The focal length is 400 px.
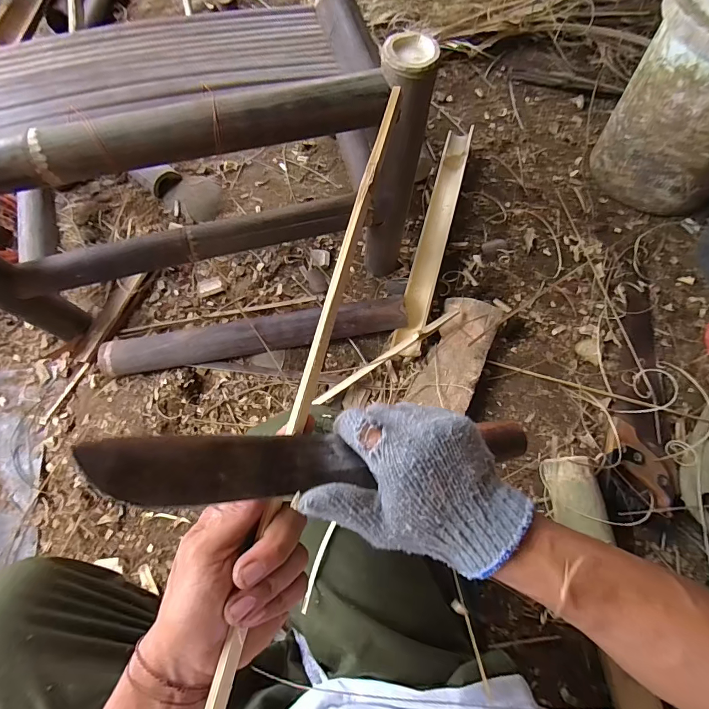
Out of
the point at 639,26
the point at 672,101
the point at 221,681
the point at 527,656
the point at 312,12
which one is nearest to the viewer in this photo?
the point at 221,681

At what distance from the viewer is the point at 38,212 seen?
0.733 meters

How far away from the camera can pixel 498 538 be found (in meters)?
0.263

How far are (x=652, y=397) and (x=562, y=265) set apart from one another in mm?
296

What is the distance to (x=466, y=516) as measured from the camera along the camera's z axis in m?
0.263

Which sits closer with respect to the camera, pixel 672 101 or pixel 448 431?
pixel 448 431

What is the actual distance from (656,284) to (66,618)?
1.016 meters

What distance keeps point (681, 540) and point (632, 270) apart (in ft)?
1.622

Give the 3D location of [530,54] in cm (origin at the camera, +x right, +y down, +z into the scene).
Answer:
(44.4, -75.8, 101.3)

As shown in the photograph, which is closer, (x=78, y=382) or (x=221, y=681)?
(x=221, y=681)

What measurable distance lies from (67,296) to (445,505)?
33.74 inches

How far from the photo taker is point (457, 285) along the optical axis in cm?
79.8

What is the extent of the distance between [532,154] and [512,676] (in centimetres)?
96.9

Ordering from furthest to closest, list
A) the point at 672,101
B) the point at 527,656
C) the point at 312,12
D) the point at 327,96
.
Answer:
1. the point at 672,101
2. the point at 527,656
3. the point at 312,12
4. the point at 327,96

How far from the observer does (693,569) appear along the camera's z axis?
628mm

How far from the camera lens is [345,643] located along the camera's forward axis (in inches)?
14.01

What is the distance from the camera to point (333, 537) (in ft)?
1.223

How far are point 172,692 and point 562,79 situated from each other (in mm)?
1302

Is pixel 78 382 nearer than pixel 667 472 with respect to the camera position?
No

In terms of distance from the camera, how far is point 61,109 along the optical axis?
462 mm

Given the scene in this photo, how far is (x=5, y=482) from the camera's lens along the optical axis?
2.229 feet

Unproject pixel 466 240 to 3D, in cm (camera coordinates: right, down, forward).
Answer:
(23.4, -24.0, 83.9)

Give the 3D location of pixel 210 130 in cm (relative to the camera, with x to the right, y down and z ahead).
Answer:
(-16.1, -25.0, 44.6)
